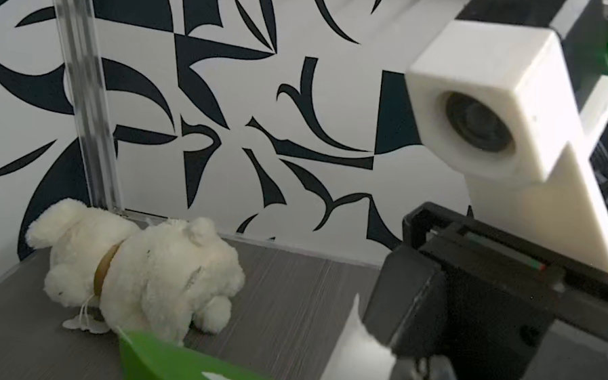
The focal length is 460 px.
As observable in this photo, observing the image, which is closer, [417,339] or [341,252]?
[417,339]

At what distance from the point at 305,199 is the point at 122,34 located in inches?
15.07

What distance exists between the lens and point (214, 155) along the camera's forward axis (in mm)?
843

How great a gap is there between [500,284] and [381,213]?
0.657 meters

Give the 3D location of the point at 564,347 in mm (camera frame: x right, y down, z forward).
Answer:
(67, 38, 110)

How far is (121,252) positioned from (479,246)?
0.551m

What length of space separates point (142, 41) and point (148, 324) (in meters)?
0.413

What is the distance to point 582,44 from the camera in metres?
0.102

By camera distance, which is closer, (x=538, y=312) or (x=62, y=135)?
(x=538, y=312)

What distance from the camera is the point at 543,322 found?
122 millimetres

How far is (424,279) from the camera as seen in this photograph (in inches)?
5.62

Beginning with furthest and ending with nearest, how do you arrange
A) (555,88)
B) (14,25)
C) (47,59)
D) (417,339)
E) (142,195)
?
(142,195)
(47,59)
(14,25)
(417,339)
(555,88)

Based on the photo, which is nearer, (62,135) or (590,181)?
(590,181)

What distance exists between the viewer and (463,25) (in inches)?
4.13

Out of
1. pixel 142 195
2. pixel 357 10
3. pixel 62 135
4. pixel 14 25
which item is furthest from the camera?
pixel 142 195

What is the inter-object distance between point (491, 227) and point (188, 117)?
2.379ft

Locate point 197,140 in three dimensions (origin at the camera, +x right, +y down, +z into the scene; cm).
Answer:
(-17.0, -8.5, 84.0)

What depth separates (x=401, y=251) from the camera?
154 mm

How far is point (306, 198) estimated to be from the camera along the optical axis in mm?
822

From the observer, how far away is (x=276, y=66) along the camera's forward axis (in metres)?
0.721

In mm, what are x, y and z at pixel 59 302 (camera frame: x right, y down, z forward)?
(-309, 132, 724)

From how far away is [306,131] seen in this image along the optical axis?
0.757 meters

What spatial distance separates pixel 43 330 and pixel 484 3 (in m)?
0.709
